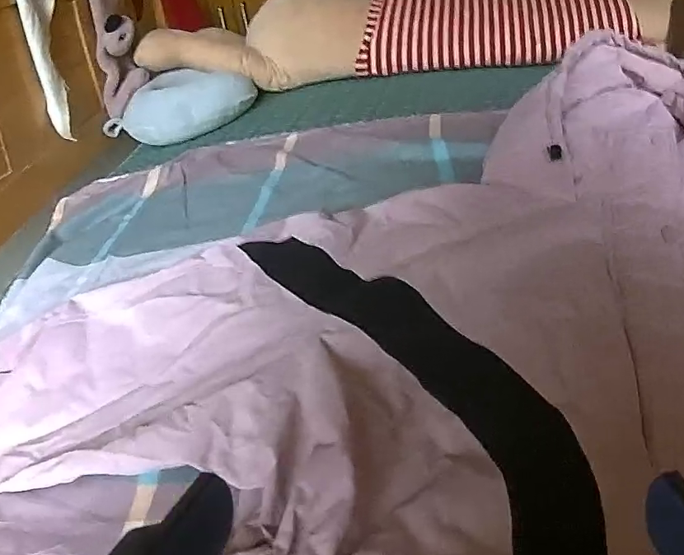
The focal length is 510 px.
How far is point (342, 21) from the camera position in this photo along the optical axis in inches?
34.67

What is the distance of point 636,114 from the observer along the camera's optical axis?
49.2cm

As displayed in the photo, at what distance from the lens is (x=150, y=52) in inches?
34.16

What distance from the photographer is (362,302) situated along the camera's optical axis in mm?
335

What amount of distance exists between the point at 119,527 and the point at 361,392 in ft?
0.593

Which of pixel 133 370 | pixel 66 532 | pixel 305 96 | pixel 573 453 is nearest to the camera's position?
pixel 573 453

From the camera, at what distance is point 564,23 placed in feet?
2.592

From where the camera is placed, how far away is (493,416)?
261 millimetres

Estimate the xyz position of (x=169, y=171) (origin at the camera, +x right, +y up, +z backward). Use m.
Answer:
(-0.258, 0.158, -0.710)

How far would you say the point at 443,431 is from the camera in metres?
0.264

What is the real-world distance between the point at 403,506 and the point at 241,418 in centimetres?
10.1

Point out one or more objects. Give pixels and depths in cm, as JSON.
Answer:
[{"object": "striped plush toy", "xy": [487, 27], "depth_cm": 83.4}, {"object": "plaid quilt", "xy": [174, 204], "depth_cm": 62.7}]

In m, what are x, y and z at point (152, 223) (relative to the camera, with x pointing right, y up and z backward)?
(-0.236, 0.070, -0.599)

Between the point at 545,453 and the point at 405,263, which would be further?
the point at 405,263

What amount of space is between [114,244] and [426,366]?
0.446 meters

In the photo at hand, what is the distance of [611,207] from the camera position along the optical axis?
37.1 centimetres

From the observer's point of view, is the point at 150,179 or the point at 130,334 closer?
the point at 130,334

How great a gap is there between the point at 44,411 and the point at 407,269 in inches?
11.93
